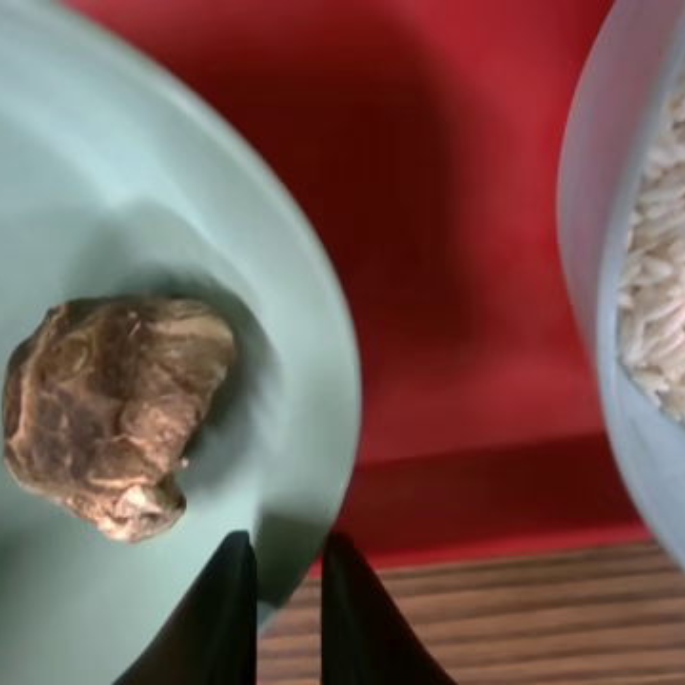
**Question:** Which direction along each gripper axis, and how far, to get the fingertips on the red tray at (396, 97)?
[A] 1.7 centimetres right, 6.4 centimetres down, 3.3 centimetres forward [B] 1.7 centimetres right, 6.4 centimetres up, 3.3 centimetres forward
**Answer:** B

